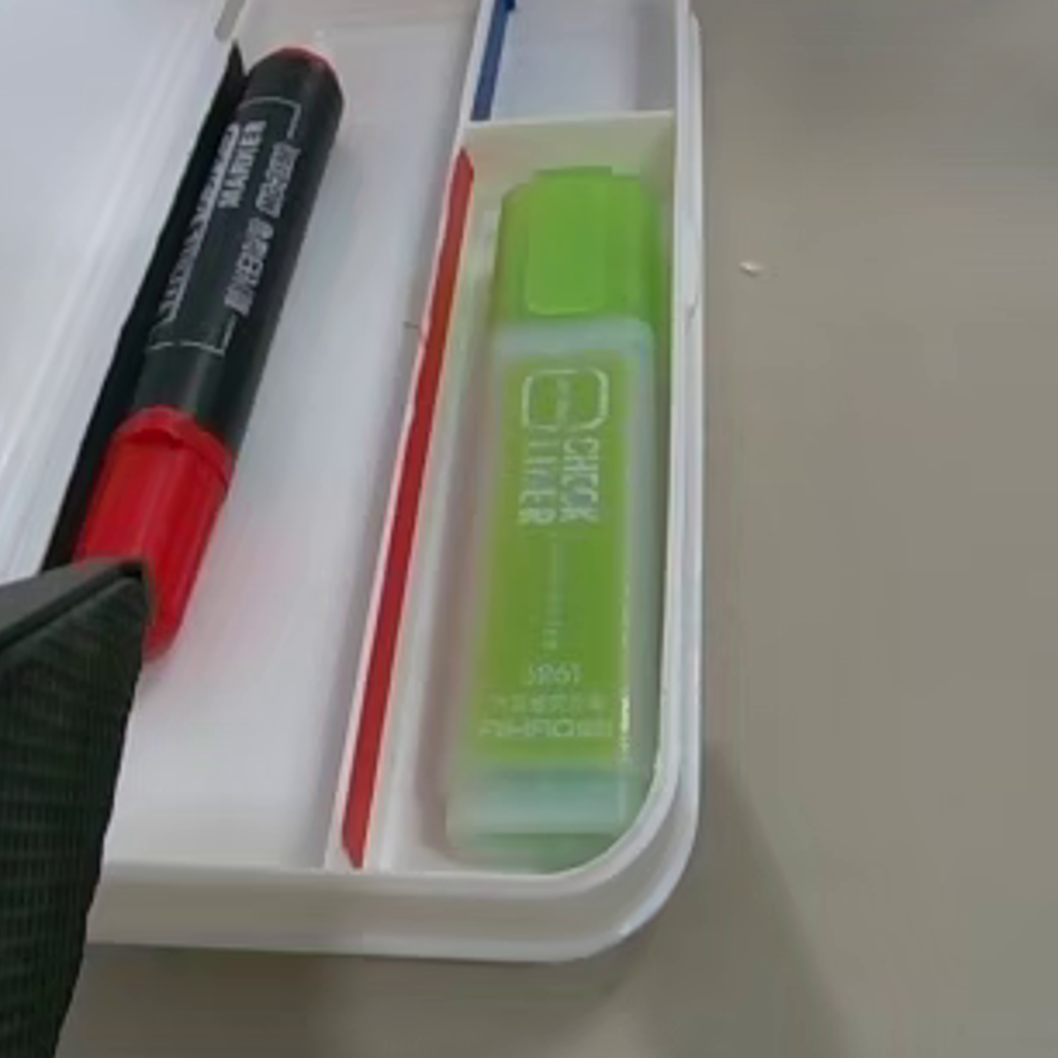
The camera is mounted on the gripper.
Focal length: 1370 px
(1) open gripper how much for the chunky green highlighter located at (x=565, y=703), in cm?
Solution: Approx. 2.4 cm
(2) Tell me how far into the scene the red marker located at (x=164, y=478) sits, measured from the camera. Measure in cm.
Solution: Approx. 18.0 cm
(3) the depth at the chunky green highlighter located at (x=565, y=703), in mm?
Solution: Approx. 157 mm
